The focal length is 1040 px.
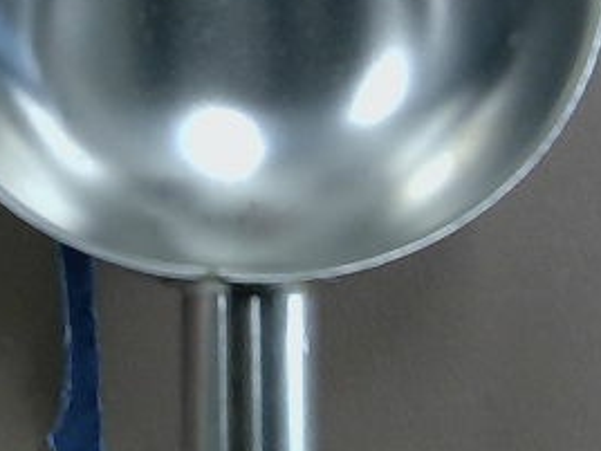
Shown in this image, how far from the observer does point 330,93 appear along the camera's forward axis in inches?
6.33

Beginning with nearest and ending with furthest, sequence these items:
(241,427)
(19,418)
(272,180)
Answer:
(241,427) → (272,180) → (19,418)

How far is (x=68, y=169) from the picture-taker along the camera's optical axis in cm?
15.1

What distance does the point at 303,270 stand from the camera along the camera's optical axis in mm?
143

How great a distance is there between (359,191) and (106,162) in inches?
1.49

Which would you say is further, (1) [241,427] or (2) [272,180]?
(2) [272,180]

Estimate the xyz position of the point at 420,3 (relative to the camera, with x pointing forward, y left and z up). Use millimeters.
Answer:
(164, -18, 34)

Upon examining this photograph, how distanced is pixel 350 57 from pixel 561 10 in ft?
0.103

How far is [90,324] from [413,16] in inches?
3.07

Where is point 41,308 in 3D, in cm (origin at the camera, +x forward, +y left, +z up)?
(18.5, 4.7, -1.5)

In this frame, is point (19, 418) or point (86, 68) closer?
point (86, 68)

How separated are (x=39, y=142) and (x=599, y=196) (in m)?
0.103

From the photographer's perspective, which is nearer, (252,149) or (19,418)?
(252,149)

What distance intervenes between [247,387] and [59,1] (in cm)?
6.8

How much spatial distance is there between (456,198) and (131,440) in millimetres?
76

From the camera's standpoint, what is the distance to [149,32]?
0.522 ft

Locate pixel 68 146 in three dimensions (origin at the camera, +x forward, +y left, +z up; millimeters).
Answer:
(153, 35, 12)

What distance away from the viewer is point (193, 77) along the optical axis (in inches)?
6.26

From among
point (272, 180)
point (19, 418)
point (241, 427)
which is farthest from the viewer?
point (19, 418)

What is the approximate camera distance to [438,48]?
0.534ft

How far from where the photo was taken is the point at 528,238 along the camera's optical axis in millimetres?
195

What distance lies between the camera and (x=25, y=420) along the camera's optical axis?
18.5cm

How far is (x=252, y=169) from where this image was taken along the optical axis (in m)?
0.155
